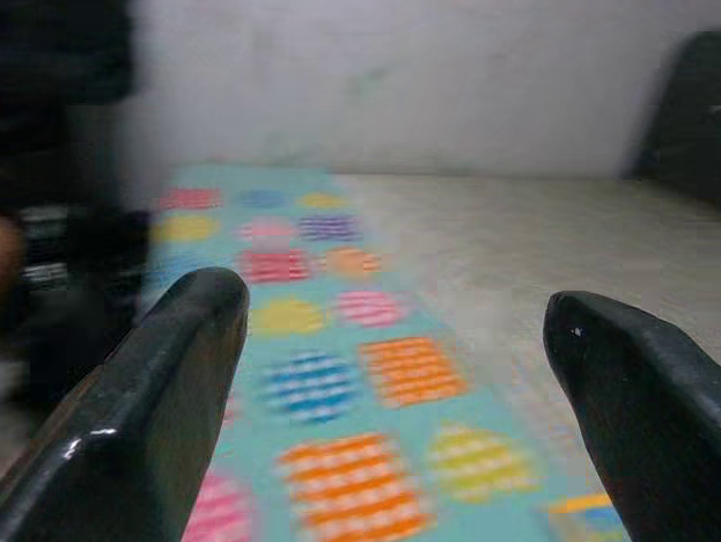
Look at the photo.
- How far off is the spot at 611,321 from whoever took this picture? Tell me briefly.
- Depth: 3.1 inches.
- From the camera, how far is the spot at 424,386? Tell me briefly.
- Depth: 24.6 inches.
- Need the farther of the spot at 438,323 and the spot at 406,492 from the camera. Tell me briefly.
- Looks like the spot at 438,323.
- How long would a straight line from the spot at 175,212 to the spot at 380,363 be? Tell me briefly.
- Straight line: 23.5 inches.
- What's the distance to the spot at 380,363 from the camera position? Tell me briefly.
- About 25.8 inches.
